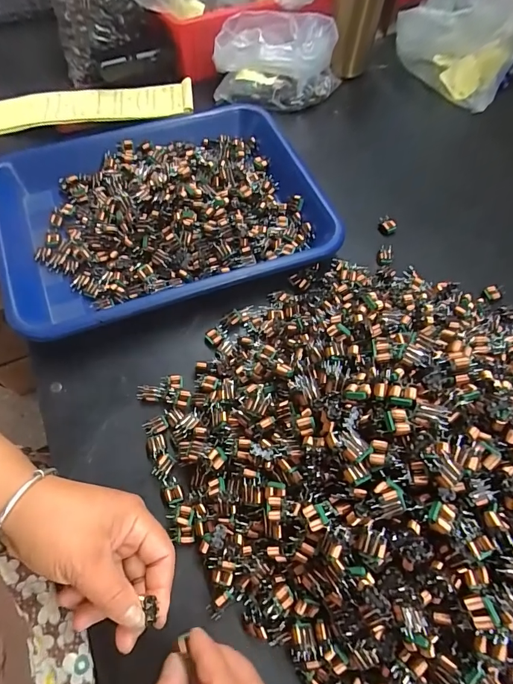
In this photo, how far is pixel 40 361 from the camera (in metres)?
0.338

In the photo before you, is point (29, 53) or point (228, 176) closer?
point (228, 176)

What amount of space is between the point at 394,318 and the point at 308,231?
163 millimetres

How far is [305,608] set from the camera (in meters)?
0.245

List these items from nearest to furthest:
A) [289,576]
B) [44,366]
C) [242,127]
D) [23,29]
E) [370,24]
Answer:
[289,576] < [44,366] < [242,127] < [370,24] < [23,29]

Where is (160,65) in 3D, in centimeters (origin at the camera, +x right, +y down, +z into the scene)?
(-13.5, -37.1, 56.4)

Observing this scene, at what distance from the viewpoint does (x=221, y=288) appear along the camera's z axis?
0.375 metres

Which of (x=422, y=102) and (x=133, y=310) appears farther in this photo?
(x=422, y=102)

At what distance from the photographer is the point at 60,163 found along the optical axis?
0.456 meters

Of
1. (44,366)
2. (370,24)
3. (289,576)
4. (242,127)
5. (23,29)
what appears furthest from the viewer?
(23,29)

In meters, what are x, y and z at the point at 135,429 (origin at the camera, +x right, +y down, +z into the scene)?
(-0.107, 0.079, 0.328)

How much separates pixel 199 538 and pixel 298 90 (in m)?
0.554

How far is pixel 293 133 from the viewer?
0.553 metres

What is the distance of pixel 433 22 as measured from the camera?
0.554m

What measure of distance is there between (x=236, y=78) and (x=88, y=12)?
19.9 centimetres

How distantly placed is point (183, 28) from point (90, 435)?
52.9cm

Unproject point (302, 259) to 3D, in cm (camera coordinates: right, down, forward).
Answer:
(4.2, -7.7, 39.6)

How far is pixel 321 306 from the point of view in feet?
1.182

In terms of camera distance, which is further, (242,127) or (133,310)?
(242,127)

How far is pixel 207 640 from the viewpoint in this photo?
217 millimetres

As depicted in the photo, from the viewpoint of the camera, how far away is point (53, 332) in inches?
13.27

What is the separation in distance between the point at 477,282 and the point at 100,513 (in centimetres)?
44.7

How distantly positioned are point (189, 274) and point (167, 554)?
0.265 m
